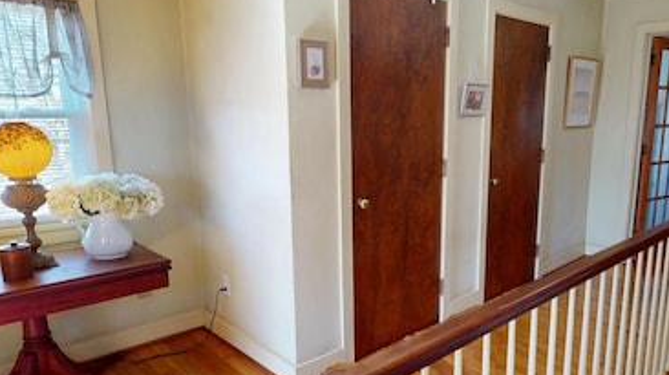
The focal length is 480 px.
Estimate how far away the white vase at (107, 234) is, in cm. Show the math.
Edges: (81, 239), (134, 239)
Real size ≈ 23.8 cm
Size in pixels = 134 − 81 = 53 px
Depth = focal length × real size ÷ size in pixels = 480 × 23.8 ÷ 53 = 215.5 cm
